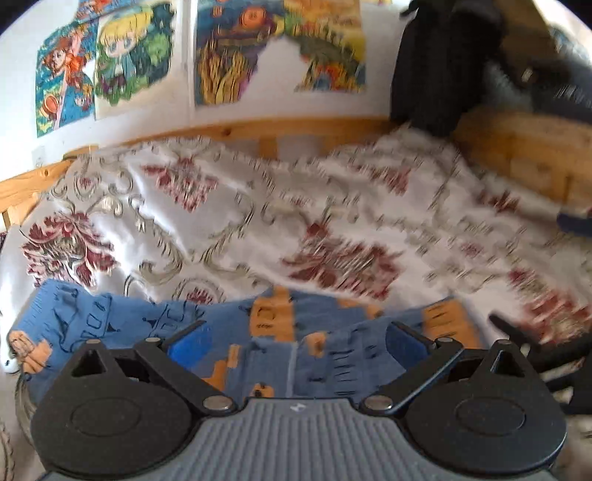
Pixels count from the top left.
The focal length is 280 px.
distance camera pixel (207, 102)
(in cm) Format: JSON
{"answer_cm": 67.1}

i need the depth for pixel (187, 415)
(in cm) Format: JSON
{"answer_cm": 5.0}

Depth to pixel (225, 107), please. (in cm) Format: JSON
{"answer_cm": 69.0}

